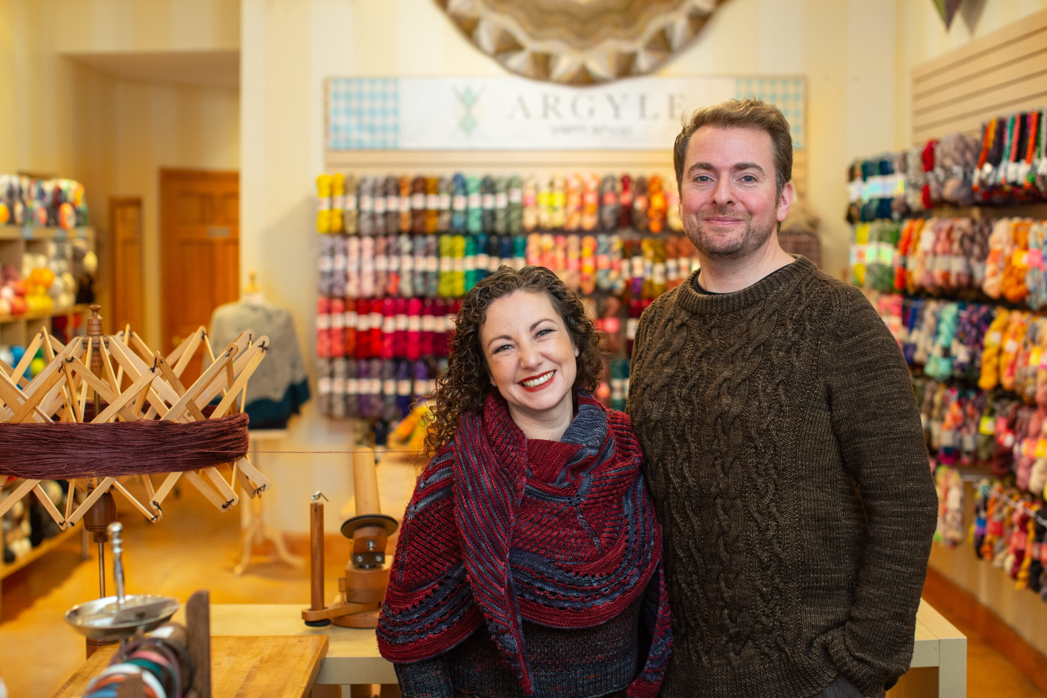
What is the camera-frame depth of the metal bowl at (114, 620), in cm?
117.2
